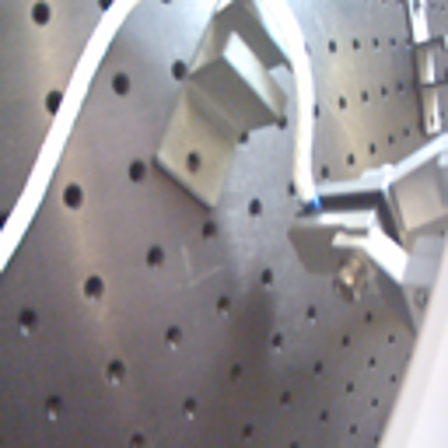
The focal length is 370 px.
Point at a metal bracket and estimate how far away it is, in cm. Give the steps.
Location: (229, 92)
Edge pixels: (186, 85), (270, 121)
Apparent size = √((270 − 186)² + (121 − 85)²) = 91 px
Physical size ≈ 3.4 cm
Depth = focal length × physical size ÷ apparent size = 370 × 3.4 ÷ 91 = 13.8 cm
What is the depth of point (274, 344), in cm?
17.6
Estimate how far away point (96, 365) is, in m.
0.12
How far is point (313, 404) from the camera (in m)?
0.19
